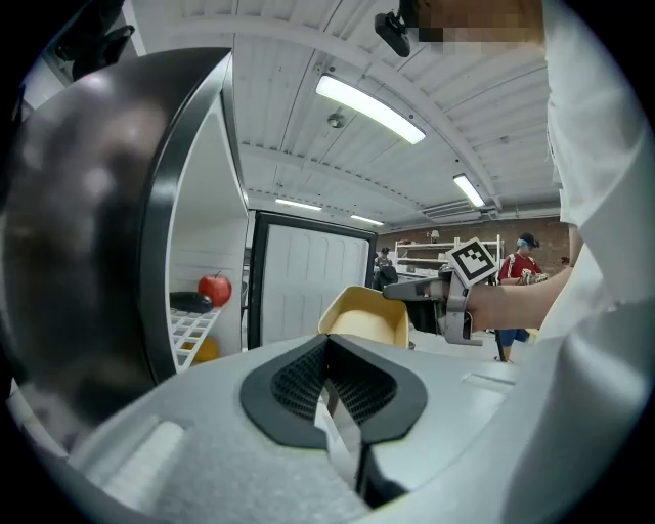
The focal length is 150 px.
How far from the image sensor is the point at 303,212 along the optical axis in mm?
4612

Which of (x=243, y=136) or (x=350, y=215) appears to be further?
(x=350, y=215)

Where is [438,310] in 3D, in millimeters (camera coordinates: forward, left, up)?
(216, -185, -88)

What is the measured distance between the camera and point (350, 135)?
188.3cm

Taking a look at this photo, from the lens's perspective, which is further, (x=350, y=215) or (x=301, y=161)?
(x=350, y=215)

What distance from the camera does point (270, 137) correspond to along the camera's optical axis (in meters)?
2.000

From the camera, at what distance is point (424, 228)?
14.061 feet

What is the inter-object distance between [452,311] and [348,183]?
11.004ft

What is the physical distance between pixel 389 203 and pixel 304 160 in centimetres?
259.8

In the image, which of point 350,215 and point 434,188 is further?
point 350,215

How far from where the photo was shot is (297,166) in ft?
8.347

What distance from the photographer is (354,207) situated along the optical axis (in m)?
4.663

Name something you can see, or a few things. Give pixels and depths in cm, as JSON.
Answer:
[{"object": "container", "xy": [365, 312], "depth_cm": 27.9}, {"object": "white inner door", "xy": [307, 281], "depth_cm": 46.7}]

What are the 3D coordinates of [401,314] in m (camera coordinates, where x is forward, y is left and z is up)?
(0.248, -0.132, -0.101)

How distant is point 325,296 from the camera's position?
0.493 m

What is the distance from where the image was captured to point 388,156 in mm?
2196

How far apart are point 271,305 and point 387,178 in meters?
3.386

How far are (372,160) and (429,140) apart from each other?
3.345ft
